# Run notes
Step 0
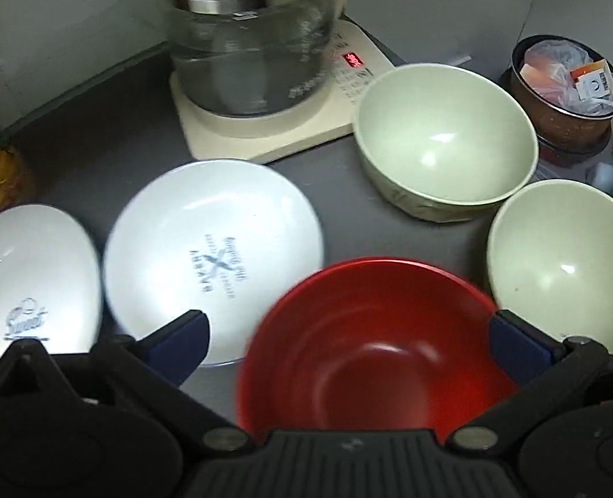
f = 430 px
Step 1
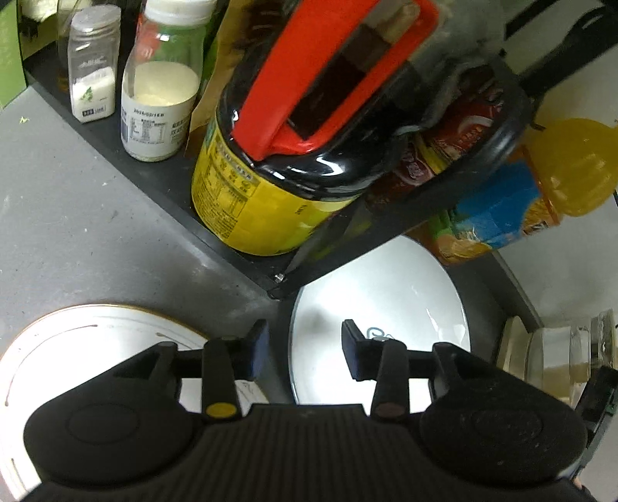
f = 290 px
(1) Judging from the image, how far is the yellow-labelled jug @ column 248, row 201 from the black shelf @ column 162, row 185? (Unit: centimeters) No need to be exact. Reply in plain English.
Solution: The distance of the yellow-labelled jug @ column 248, row 201 from the black shelf @ column 162, row 185 is about 9 cm.
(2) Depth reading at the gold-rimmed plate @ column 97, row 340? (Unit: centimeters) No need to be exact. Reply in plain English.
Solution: From where the picture was taken, the gold-rimmed plate @ column 97, row 340 is about 13 cm away.
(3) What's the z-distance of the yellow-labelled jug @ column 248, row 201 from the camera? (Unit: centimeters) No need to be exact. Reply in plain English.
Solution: Measured from the camera, the yellow-labelled jug @ column 248, row 201 is 14 cm away.
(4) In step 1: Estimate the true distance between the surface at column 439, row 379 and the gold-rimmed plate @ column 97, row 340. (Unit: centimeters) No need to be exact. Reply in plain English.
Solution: A straight line from the surface at column 439, row 379 to the gold-rimmed plate @ column 97, row 340 would be 17 cm long.
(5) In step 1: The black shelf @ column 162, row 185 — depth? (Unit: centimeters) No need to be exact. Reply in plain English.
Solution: From where the picture was taken, the black shelf @ column 162, row 185 is about 19 cm away.
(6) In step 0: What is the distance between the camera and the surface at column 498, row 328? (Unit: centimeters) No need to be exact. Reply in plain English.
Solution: The surface at column 498, row 328 sits 13 cm from the camera.
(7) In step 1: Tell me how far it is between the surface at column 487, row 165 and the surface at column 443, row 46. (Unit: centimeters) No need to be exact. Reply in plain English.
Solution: Going straight from the surface at column 487, row 165 to the surface at column 443, row 46 covers 5 cm.
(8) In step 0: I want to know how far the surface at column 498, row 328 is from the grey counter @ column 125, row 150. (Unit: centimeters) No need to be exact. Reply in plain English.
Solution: The surface at column 498, row 328 and the grey counter @ column 125, row 150 sit about 40 cm from each other.
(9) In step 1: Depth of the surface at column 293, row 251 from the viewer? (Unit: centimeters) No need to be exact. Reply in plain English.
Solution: The depth of the surface at column 293, row 251 is 21 cm.
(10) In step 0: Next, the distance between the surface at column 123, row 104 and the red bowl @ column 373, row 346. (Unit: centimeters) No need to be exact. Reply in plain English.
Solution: The red bowl @ column 373, row 346 lies at a distance from the surface at column 123, row 104 of about 37 cm.
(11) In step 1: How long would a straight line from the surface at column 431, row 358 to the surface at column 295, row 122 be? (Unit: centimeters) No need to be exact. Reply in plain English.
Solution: The distance of the surface at column 431, row 358 from the surface at column 295, row 122 is about 11 cm.
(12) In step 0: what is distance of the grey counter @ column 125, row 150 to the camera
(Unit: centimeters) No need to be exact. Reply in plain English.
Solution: The camera is separated from the grey counter @ column 125, row 150 by 41 cm.
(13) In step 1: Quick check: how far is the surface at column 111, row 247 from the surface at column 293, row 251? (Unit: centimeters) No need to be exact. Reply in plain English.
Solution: The real-world distance between the surface at column 111, row 247 and the surface at column 293, row 251 is approximately 14 cm.
